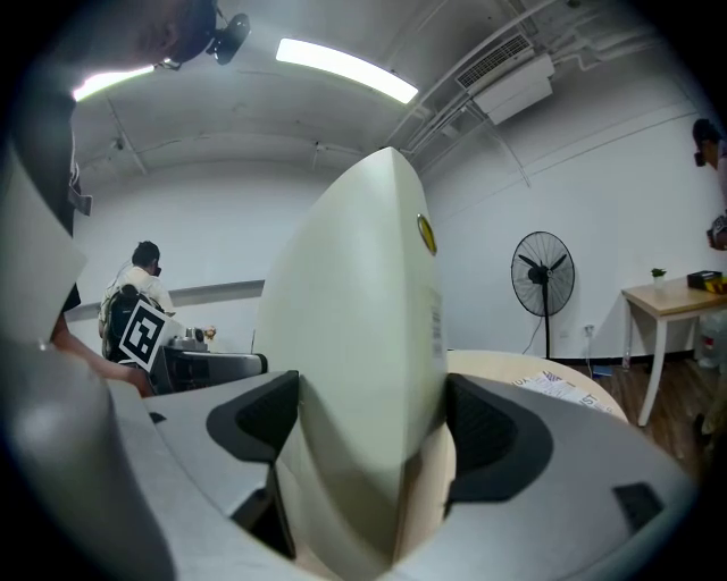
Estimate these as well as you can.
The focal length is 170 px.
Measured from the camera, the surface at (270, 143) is one hundred forty-nine centimetres away.
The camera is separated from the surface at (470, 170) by one hundred seventy-eight centimetres.
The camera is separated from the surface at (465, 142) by one hundred seventy-one centimetres.
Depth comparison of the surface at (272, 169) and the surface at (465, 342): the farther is the surface at (465, 342).
